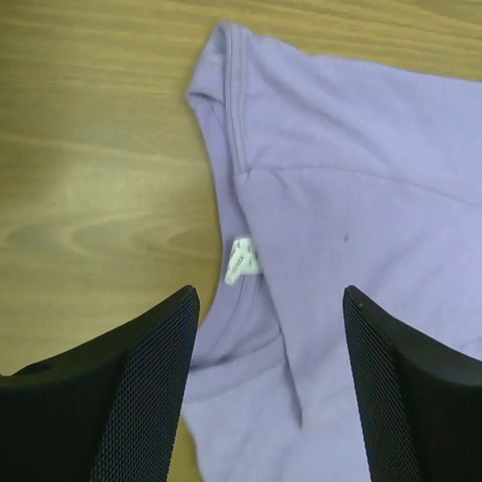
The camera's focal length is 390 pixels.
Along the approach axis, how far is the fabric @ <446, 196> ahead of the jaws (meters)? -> about 0.129 m
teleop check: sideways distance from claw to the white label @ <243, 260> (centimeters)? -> 2.2 cm to the left
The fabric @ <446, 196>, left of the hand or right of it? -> right
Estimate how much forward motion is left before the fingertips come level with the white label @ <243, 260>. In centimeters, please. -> about 7.7 cm
